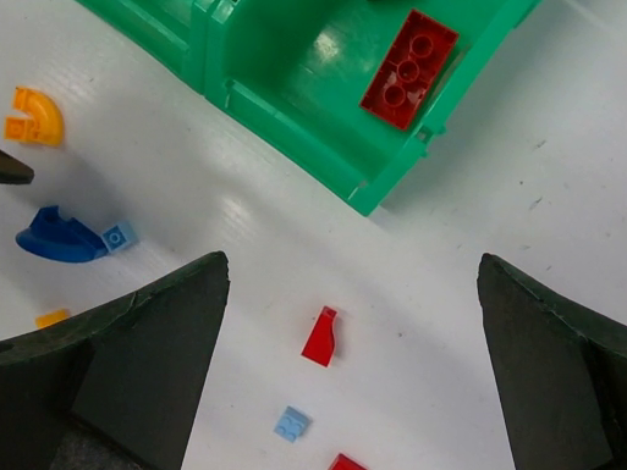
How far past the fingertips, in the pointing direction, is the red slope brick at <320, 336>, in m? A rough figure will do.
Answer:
0.05 m
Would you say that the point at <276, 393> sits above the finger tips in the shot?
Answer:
No
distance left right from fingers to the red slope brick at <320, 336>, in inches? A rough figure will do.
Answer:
Left 1 in
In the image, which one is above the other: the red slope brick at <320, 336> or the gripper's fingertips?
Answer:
The gripper's fingertips
